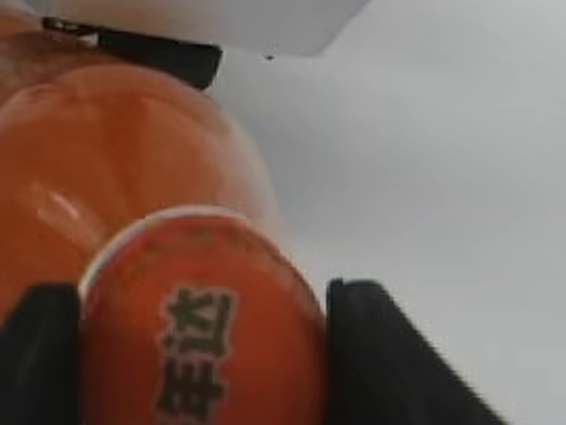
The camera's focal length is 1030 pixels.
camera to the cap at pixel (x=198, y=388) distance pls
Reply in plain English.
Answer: Looks like 109mm.
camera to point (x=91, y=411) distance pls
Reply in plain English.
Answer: Looks like 112mm.
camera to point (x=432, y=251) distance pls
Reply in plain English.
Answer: Looks like 400mm.
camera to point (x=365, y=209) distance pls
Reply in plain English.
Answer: Looks like 387mm.
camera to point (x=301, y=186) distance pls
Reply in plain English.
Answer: Looks like 376mm.
